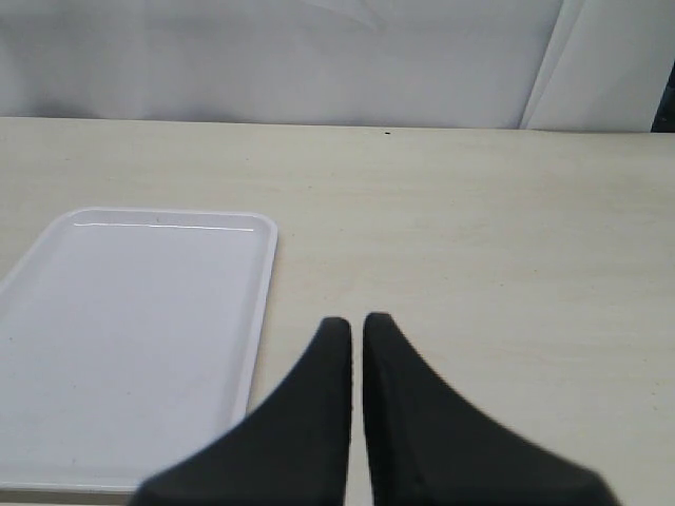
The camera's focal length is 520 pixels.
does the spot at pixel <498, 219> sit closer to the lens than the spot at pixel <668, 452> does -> no
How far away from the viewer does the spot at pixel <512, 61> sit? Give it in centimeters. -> 65.4 cm
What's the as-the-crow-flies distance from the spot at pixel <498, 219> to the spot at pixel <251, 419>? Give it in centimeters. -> 48.1 cm
